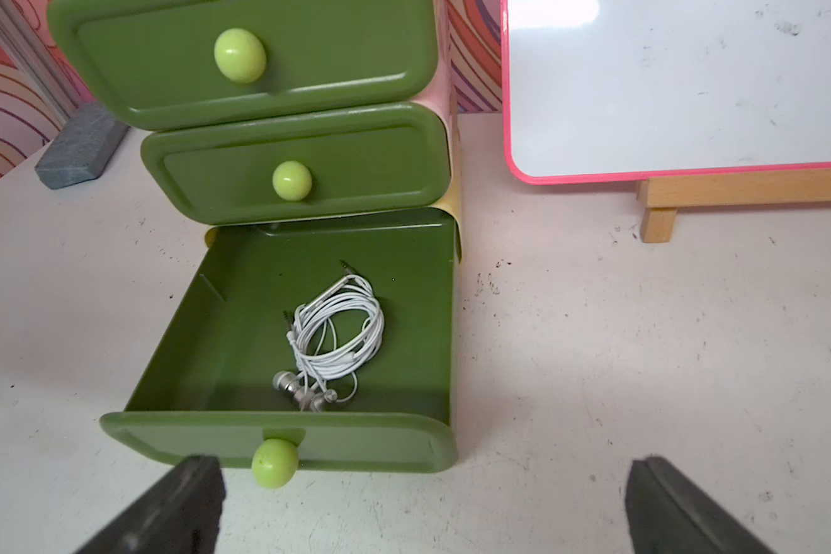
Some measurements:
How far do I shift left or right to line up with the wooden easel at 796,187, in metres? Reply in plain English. It's 0.260 m to the right.
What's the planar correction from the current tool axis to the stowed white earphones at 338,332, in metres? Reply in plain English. Move the gripper 0.074 m to the left and 0.117 m down.
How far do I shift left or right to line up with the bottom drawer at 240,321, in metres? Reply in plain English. It's 0.158 m to the left.
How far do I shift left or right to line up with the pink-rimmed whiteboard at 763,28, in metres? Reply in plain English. It's 0.221 m to the right.
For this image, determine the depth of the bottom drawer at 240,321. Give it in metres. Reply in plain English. 0.347 m from the camera.
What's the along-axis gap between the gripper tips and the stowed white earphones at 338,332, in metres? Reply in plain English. 0.200 m ahead.
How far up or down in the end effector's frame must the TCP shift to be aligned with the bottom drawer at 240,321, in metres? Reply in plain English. For the arm to point straight at the bottom drawer at 240,321, its up/down shift in gripper coordinates is 0.122 m down.
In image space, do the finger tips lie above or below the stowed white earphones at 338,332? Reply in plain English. The finger tips appear below the stowed white earphones at 338,332 in the image.
